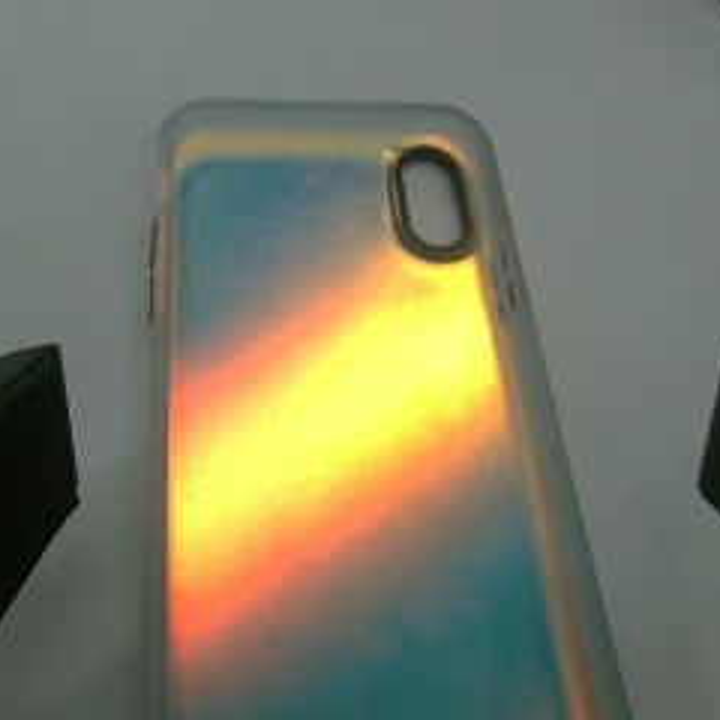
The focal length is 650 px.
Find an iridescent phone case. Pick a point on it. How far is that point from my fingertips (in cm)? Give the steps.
Where the fingertips would meet: pixel (377, 397), depth ≈ 11.2 cm
Iridescent phone case: pixel (376, 583), depth ≈ 11.1 cm
Forward = object depth - fingertip depth = 11.1 - 11.2 = -0.1 cm
Right of the fingertips ≈ 0.0 cm
Down from the fingertips ≈ 3.2 cm
Total distance = √(forward² + right² + down²) = √((-0.1)² + 0.0² + 3.2²) = 3.2 cm
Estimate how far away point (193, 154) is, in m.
0.15
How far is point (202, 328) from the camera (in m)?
0.13
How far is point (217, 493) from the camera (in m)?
0.12
